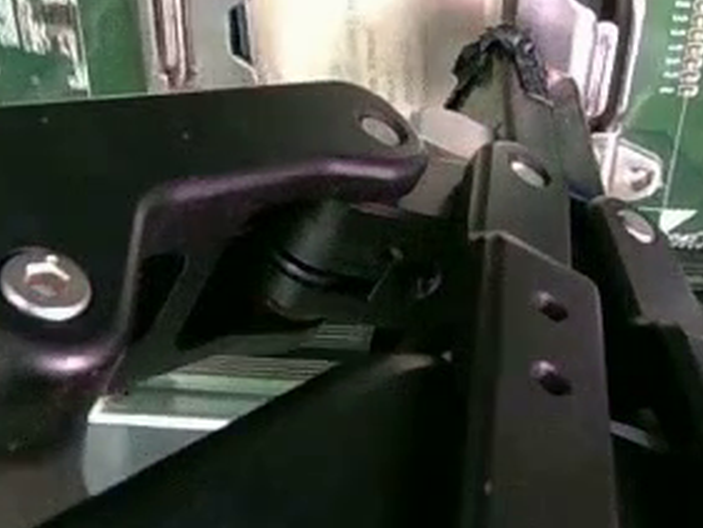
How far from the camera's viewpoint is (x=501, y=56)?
153 millimetres

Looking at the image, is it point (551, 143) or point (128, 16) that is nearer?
point (551, 143)

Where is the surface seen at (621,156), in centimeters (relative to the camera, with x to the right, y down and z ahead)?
(5.0, -2.0, 18.0)

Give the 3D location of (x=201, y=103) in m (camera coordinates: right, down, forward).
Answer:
(-0.015, -0.017, 0.103)

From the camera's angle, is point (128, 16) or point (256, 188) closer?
point (256, 188)

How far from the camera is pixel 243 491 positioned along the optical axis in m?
0.073

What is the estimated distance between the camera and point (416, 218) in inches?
4.53

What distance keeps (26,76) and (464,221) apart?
0.348 feet

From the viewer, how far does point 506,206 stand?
0.368 feet

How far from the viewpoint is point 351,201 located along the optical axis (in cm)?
11.1

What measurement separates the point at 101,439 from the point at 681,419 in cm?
15.5

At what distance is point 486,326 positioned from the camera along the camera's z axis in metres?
0.088

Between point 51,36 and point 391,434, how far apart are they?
0.402 feet

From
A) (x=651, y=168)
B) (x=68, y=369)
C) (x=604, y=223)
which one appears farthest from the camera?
(x=651, y=168)

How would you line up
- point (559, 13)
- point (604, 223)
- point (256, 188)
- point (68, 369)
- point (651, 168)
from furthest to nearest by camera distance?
1. point (651, 168)
2. point (559, 13)
3. point (604, 223)
4. point (256, 188)
5. point (68, 369)

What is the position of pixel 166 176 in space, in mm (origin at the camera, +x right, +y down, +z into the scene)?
(-17, -8, 92)

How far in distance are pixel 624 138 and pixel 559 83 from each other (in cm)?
3.2

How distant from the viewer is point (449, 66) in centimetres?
16.5

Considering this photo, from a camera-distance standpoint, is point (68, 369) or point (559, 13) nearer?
point (68, 369)

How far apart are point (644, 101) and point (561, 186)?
2.34 inches

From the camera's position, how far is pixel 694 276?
0.632ft

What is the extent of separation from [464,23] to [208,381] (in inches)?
4.06

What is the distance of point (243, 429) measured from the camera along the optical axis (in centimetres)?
7.9
